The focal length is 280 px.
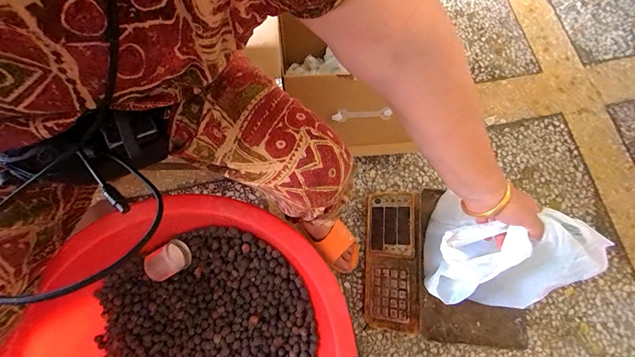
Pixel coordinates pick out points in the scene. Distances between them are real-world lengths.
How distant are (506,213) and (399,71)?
25.6 centimetres

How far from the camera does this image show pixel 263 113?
1.040 ft

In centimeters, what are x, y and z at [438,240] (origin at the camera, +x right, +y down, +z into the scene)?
(25.9, 13.4, 60.7)

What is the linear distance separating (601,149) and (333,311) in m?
0.98

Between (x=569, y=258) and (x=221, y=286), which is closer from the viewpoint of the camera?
(x=569, y=258)

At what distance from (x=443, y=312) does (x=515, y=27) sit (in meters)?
0.96

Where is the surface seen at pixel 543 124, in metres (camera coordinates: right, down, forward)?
(0.698, -0.166, 0.874)

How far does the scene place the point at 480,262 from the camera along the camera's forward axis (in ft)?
1.35

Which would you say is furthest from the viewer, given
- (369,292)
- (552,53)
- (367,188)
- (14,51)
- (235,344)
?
(552,53)

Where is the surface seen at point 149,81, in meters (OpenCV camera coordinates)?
(-0.161, -0.093, 0.270)

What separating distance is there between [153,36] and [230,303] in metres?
0.45

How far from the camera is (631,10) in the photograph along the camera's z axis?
3.303 ft

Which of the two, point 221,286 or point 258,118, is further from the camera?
point 221,286

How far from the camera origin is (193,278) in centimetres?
54.7

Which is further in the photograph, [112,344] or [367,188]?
[367,188]

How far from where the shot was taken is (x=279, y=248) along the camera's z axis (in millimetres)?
516

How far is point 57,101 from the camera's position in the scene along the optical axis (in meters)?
0.26

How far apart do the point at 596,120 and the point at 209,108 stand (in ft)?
3.76

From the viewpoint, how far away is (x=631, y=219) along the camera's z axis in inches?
32.22

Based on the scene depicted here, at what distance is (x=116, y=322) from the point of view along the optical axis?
1.694 ft

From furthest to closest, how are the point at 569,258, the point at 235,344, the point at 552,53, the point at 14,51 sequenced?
the point at 552,53 > the point at 235,344 > the point at 569,258 > the point at 14,51

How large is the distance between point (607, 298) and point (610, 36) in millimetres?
870

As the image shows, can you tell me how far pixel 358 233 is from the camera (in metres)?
0.77
